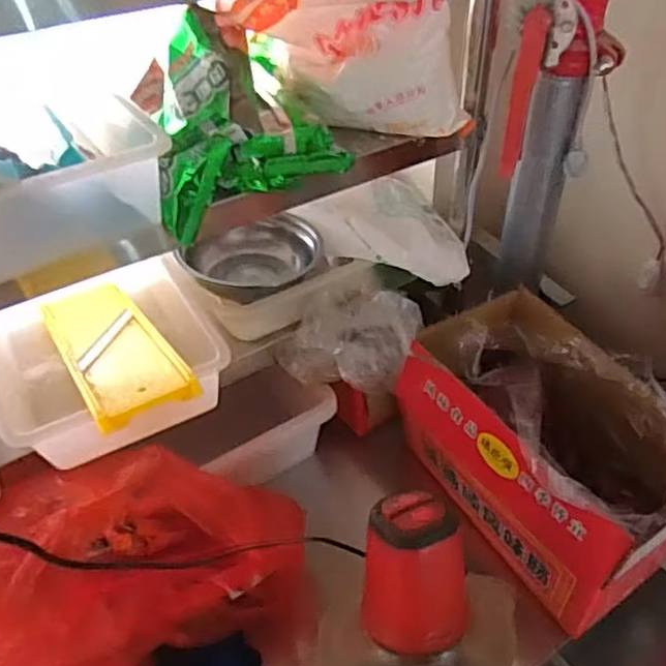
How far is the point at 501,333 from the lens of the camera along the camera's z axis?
884 millimetres

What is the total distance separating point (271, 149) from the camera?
0.693m

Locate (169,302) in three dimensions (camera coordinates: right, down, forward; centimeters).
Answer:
(-20.5, -3.4, 89.1)

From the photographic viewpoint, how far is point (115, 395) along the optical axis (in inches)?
26.19

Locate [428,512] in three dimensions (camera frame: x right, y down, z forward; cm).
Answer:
(9.4, 16.9, 57.7)

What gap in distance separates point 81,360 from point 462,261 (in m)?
0.498

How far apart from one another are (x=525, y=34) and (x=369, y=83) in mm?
179

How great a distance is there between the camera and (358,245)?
85.2cm

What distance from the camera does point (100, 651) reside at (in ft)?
2.063

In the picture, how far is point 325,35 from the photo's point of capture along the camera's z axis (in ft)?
2.348

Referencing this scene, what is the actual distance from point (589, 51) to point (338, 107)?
0.965 ft

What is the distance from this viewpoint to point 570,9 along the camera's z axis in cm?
68.2

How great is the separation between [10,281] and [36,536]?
24.9 cm

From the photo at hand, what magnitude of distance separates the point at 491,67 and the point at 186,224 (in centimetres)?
42.4

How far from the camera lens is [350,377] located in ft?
2.942

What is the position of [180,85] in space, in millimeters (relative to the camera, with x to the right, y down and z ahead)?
(-139, -237, 677)

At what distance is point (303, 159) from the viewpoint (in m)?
0.712
